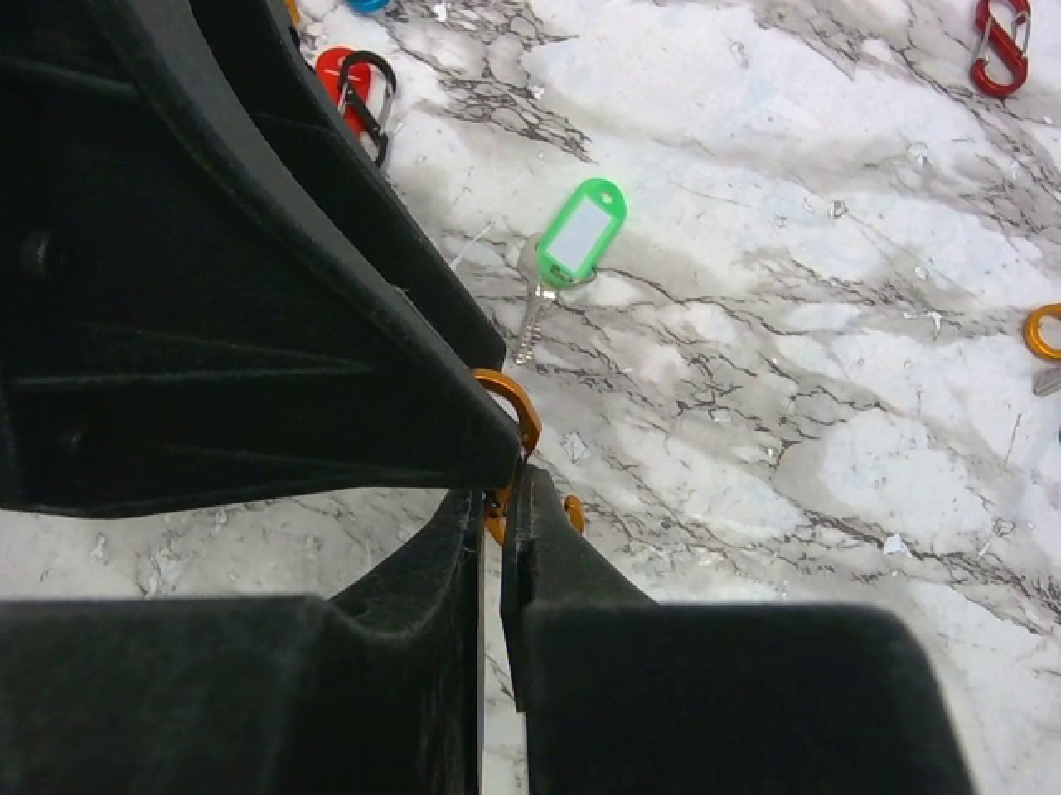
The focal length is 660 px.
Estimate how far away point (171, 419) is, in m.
0.105
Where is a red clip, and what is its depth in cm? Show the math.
Position in the image: (1003, 42)
Edges: (978, 47), (1026, 49)
Size in pixels = √((1026 - 978)² + (49 - 47)²) = 48 px
Actual size ≈ 2.0 cm
Depth = focal length · actual size / size in pixels = 660 · 2.0 / 48 = 27.5 cm
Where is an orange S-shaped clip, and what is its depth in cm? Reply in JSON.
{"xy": [521, 404], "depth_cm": 13.3}
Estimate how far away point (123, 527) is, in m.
0.231
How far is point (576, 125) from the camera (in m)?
0.266
